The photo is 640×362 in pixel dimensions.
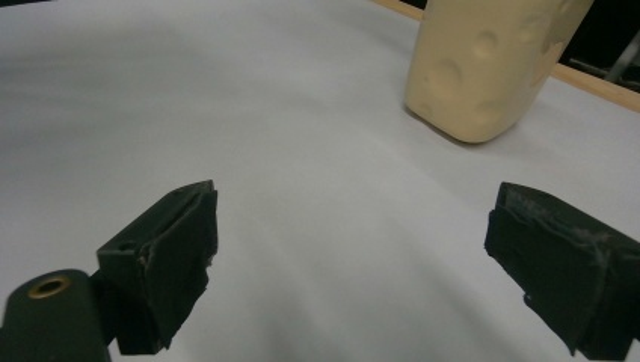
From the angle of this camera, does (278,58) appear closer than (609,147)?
No

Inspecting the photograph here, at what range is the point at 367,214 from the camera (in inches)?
8.04

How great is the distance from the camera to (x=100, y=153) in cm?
23.2

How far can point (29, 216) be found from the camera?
0.191 metres

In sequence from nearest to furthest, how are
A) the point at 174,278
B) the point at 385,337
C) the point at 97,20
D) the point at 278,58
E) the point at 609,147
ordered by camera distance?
the point at 174,278
the point at 385,337
the point at 609,147
the point at 278,58
the point at 97,20

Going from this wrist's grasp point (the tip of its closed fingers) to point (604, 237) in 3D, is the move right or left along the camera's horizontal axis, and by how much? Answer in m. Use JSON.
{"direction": "right", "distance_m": 0.047}

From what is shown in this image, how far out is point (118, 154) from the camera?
0.757 ft

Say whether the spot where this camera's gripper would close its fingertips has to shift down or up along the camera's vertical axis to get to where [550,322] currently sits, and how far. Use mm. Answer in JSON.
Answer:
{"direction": "down", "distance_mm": 26}

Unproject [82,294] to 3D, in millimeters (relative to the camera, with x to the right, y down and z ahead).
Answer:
(-42, 20, 57)

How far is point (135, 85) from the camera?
295 millimetres

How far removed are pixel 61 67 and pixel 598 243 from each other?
1.339ft

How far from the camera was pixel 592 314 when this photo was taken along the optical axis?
6.4cm

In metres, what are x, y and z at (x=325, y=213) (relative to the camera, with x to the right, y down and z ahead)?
(0.004, 0.020, 0.203)

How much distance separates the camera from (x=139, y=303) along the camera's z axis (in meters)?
0.063

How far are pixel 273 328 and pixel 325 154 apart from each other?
12.7cm

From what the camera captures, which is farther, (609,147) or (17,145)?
(609,147)

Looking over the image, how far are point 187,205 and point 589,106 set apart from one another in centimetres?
37.9

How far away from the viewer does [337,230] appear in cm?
19.5

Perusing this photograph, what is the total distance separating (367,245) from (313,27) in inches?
12.47

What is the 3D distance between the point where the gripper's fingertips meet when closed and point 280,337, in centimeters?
8.1

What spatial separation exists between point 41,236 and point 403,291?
20.1 centimetres

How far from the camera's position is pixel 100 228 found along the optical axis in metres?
0.187

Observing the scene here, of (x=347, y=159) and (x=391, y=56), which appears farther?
(x=391, y=56)

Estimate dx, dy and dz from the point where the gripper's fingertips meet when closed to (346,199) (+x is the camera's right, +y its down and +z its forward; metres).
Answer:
(0.009, 0.006, 0.100)

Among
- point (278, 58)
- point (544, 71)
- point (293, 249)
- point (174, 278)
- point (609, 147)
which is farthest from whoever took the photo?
point (278, 58)

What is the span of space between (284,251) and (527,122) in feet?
0.795

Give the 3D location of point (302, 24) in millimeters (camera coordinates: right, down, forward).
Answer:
(-21, -197, 413)
